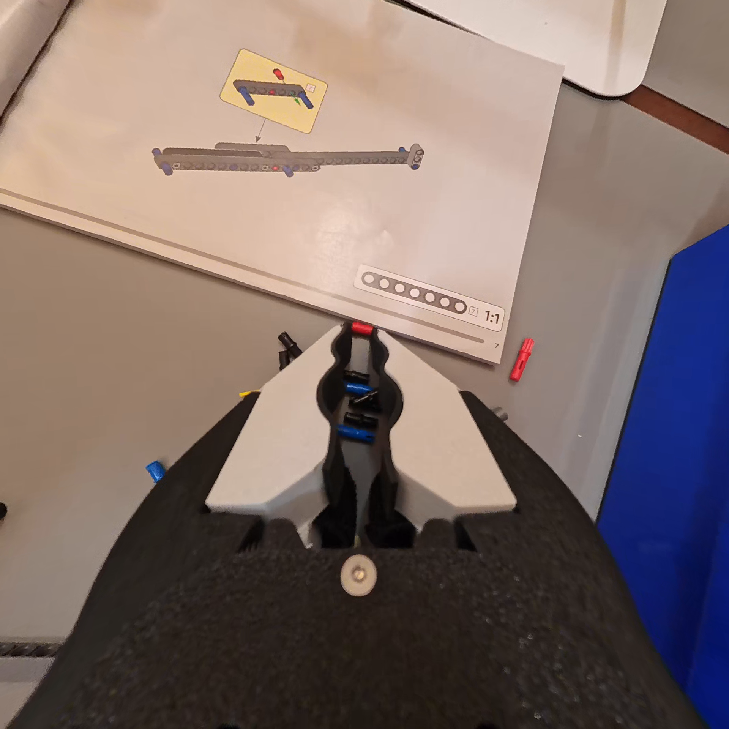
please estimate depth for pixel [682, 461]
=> Maybe 12.5 cm.
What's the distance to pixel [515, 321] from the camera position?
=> I'd say 16.4 cm.
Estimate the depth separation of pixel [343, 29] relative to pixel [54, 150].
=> 2.9 cm farther.
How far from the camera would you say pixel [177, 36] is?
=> 16.2 cm or so.
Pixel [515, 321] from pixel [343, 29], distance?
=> My estimate is 19.4 cm.
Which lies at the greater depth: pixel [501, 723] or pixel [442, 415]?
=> Pixel [442, 415] is the farther one.
